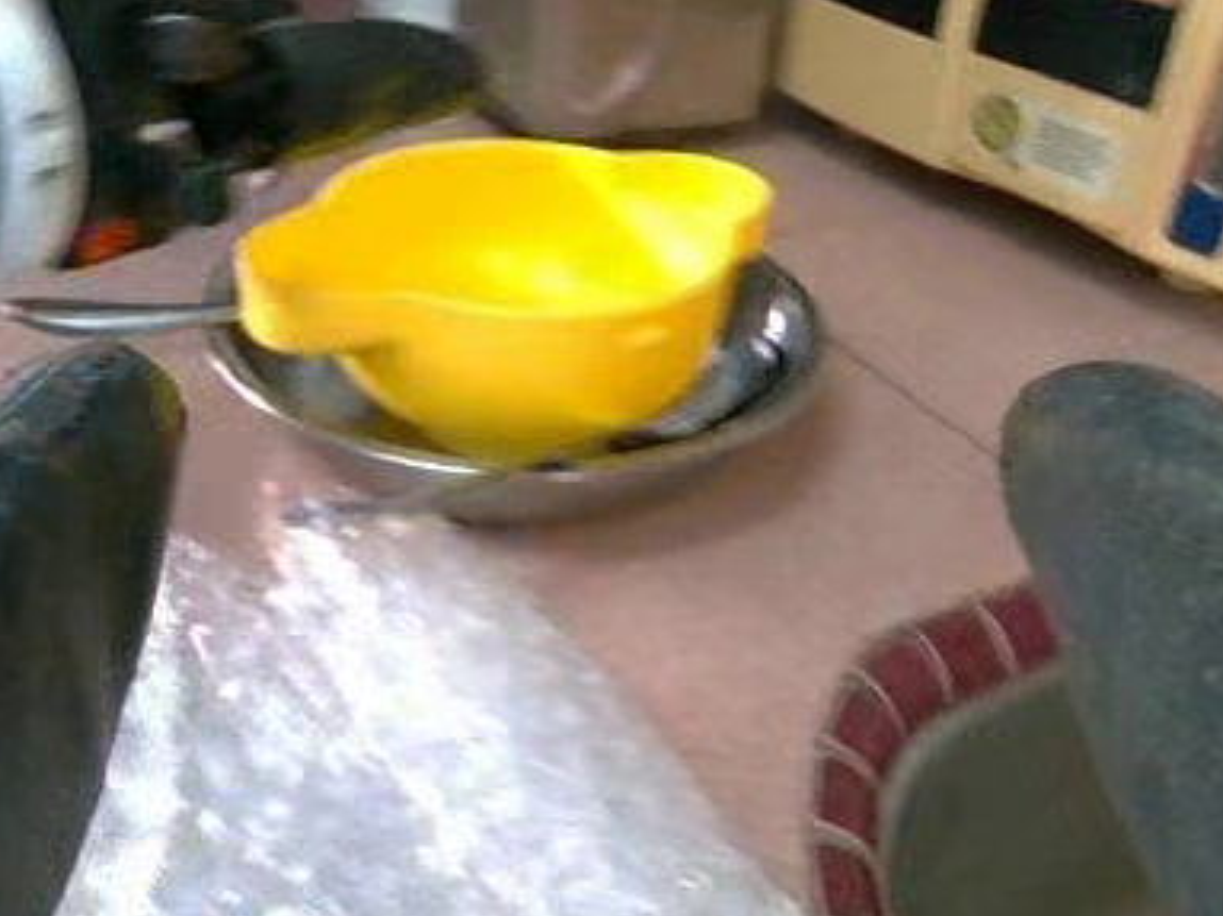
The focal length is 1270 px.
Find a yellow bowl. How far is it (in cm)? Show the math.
Location: (541, 339)
Edges: (238, 278), (722, 318)
Span in pixels = sqrt((722 - 238)^2 + (318 - 278)^2) = 486 px
Actual span: about 11.4 cm
Distance from the camera = focal length * actual span / span in pixels = 1270 * 11.4 / 486 = 29.8 cm
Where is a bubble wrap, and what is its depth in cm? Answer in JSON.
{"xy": [397, 876], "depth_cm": 18.3}
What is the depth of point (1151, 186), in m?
0.39
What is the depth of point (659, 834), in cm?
18.3
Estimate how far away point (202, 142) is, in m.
0.25
